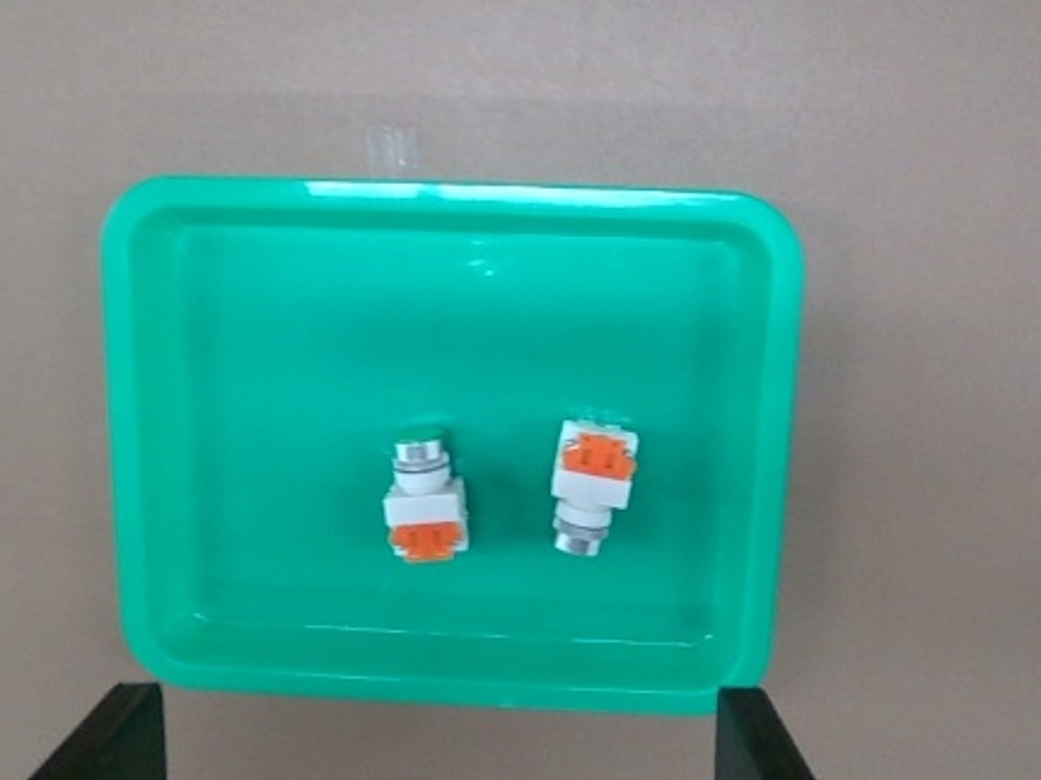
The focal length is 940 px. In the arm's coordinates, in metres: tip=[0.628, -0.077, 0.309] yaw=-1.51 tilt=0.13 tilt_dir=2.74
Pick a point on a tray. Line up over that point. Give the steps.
Tray: pixel (254, 390)
Where the gripper would land: (520, 345)
Gap right in the image ≈ -0.139 m
Gap up in the image ≈ -0.024 m
Image right, in the arm's axes = (cos(yaw), sin(yaw)) = (cos(-1.51), sin(-1.51)) = (0.061, -0.998)
Image up, in the arm's axes = (-sin(yaw), cos(yaw)) = (0.998, 0.061)
Move = gap right × image right + gap up × image up = -0.139 × (0.061, -0.998) + (-0.024) × (0.998, 0.061) = (-0.032, 0.137) m
Goal = tip + move = (0.628, -0.077) + (-0.032, 0.137) = (0.596, 0.060) m
Length of the move = √((-0.032)² + 0.137²) = 0.141 m
Already lined up (within 0.02 m)? 0.141 ≥ 0.02, so no
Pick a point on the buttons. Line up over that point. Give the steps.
Buttons: pixel (428, 501)
Where the gripper would land: (520, 345)
Gap right in the image ≈ -0.045 m
Gap up in the image ≈ -0.072 m
Image right, in the arm's axes = (cos(yaw), sin(yaw)) = (cos(-1.51), sin(-1.51)) = (0.061, -0.998)
Image up, in the arm's axes = (-sin(yaw), cos(yaw)) = (0.998, 0.061)
Move = gap right × image right + gap up × image up = -0.045 × (0.061, -0.998) + (-0.072) × (0.998, 0.061) = (-0.075, 0.041) m
Goal = tip + move = (0.628, -0.077) + (-0.075, 0.041) = (0.553, -0.036) m
Length of the move = √((-0.075)² + 0.041²) = 0.085 m
Already lined up (within 0.02 m)? 0.085 ≥ 0.02, so no
